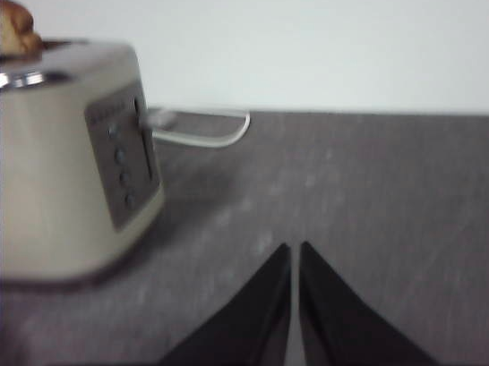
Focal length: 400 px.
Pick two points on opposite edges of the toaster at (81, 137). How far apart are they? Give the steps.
Actual span ≈ 19.1 cm
Edge pixels: (81, 41), (81, 277)
Span in pixels = 277 - 41 = 236 px
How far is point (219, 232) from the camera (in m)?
0.400
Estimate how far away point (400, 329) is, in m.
0.287
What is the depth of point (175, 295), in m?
0.322
